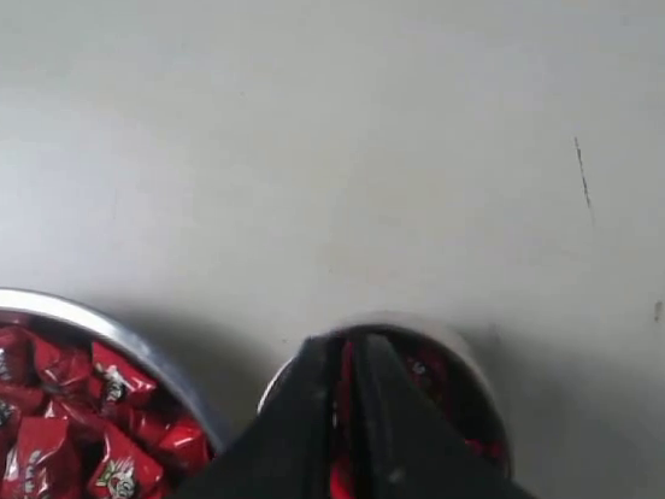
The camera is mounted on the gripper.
The camera sees pixel (531, 392) at a depth of 22.0 centimetres.
In camera coordinates, pixel (325, 170) has a depth of 24.4 centimetres.
Pixel (498, 303) lies at roughly 22.6 centimetres from the camera.
The camera is separated from pixel (57, 151) by 26.9 centimetres.
